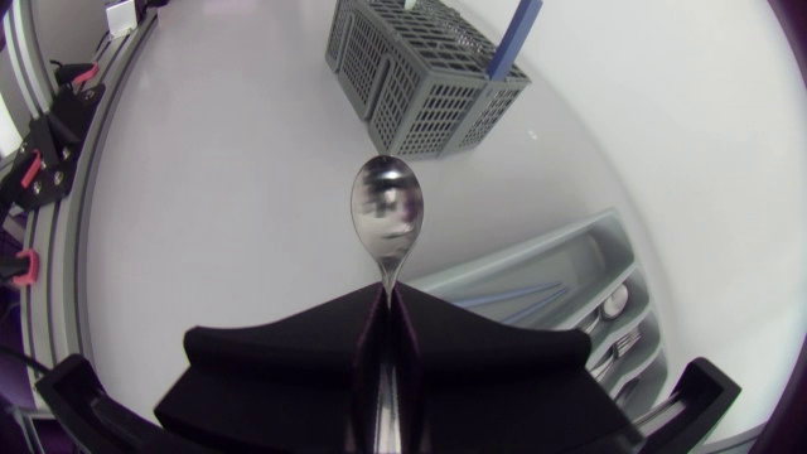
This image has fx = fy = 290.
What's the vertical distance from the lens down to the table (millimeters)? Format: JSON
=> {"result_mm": 220}
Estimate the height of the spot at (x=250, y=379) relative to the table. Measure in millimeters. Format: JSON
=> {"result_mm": 166}
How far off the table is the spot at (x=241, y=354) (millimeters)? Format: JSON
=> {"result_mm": 170}
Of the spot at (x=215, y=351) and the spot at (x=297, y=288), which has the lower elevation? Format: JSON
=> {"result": "spot at (x=297, y=288)"}
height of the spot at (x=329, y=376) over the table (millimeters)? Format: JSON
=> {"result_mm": 172}
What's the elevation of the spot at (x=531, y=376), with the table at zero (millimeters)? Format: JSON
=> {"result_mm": 182}
